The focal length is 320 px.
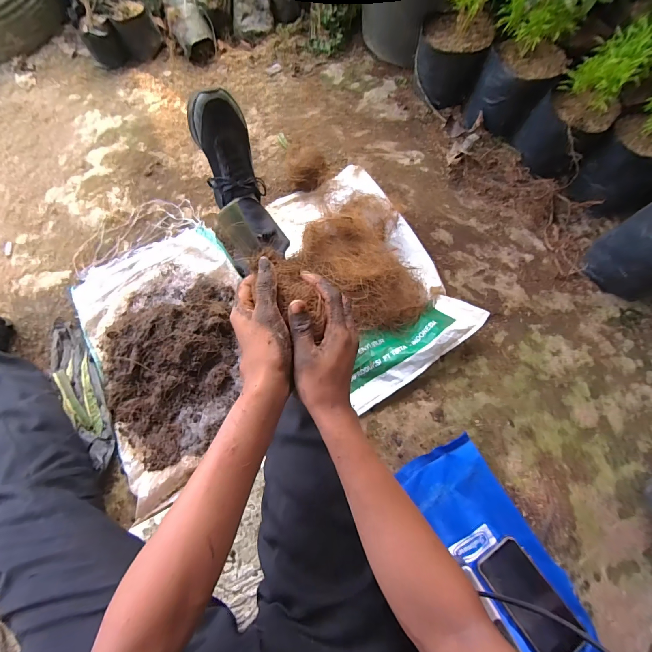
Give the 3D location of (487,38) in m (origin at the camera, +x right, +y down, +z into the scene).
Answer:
(0.335, -0.597, 0.656)

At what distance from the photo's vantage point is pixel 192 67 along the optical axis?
867 mm

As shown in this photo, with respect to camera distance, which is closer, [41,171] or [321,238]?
[321,238]

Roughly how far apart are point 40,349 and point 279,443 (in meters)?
0.58

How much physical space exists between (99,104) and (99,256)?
44.9 cm

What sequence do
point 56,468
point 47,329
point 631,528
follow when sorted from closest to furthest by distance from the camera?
point 56,468, point 631,528, point 47,329

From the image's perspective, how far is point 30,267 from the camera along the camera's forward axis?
70.7cm

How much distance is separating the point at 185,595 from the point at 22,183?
97.9 centimetres

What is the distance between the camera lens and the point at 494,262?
2.286 feet

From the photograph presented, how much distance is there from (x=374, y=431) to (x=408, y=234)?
0.42 m

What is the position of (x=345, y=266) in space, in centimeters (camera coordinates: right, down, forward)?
(3.5, -10.7, 57.0)

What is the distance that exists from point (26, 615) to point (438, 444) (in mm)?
607

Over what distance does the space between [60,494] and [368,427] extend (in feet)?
1.59

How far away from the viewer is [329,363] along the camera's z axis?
29.1 cm

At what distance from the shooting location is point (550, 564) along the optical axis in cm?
53.2

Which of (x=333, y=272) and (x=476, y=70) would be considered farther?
(x=476, y=70)

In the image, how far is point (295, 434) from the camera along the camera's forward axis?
0.42m

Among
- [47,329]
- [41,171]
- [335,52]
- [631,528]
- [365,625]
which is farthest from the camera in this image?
[335,52]

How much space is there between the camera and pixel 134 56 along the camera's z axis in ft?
2.82

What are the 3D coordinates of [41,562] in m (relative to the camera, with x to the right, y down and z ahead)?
(-0.350, 0.290, 0.389)

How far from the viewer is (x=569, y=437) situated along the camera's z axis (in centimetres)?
59.9

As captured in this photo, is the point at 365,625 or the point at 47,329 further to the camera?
the point at 47,329

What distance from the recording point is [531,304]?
2.195ft
